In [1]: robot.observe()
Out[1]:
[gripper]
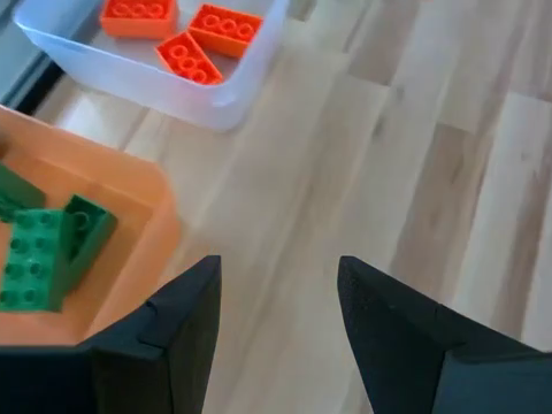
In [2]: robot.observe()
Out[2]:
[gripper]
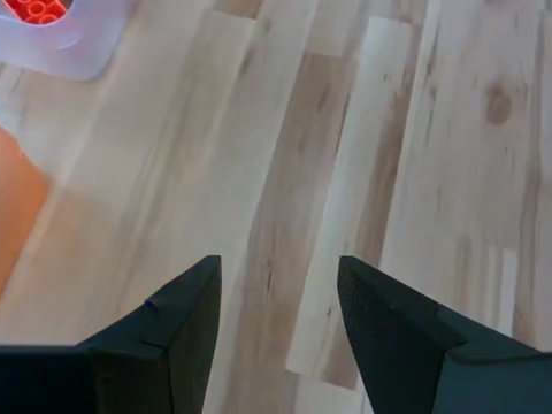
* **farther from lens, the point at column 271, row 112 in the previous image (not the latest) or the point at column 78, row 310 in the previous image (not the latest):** the point at column 271, row 112 in the previous image (not the latest)
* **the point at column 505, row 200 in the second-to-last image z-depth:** 27.3 cm
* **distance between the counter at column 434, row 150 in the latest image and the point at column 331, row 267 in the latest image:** 11.4 cm
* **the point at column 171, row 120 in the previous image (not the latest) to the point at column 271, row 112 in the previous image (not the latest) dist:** 8.3 cm
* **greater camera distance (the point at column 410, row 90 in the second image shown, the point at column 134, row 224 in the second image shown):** the point at column 410, row 90 in the second image shown
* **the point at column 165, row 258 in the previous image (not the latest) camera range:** 24.7 cm
